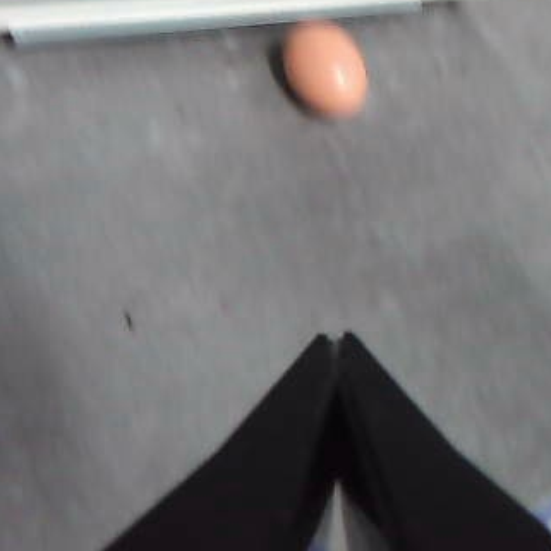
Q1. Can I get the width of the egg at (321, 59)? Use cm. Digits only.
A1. 4.6

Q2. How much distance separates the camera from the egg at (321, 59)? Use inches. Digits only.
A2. 17.0

